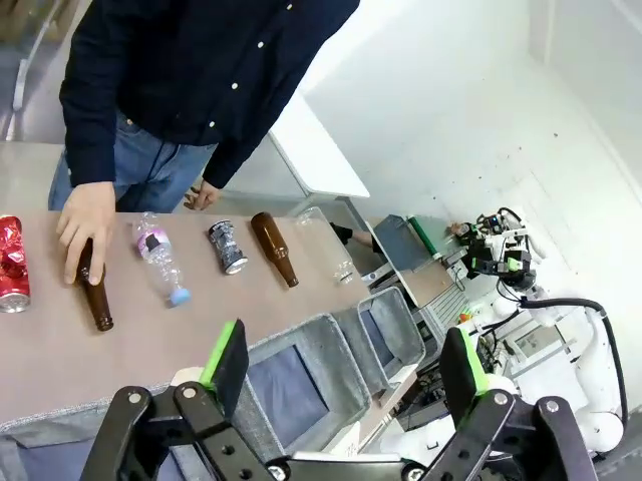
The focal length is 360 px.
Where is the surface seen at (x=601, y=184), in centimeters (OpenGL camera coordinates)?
(242.4, 52.7, -245.4)

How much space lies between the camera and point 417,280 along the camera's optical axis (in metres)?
1.975

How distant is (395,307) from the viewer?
1039 mm

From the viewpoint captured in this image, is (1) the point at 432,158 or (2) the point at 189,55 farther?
(1) the point at 432,158

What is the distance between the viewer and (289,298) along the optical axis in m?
0.832

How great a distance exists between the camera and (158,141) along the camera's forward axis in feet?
2.260

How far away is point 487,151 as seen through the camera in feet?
9.982

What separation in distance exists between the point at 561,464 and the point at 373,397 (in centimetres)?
84.5

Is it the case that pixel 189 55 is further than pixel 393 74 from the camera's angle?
No

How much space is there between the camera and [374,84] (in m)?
2.400

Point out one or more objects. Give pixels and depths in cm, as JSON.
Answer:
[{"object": "plain white work table", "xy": [310, 159], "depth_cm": 144.7}, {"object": "tan laminate tabletop", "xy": [60, 352], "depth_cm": 38.6}]

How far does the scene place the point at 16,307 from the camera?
1.159ft

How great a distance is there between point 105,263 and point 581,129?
349.8 cm

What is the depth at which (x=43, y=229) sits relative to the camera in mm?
455

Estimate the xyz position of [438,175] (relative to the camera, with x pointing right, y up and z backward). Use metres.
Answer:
(1.122, 0.666, -3.300)

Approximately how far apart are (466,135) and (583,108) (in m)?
1.186

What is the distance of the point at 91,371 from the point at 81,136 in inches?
13.67

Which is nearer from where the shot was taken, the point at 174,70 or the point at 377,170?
the point at 174,70
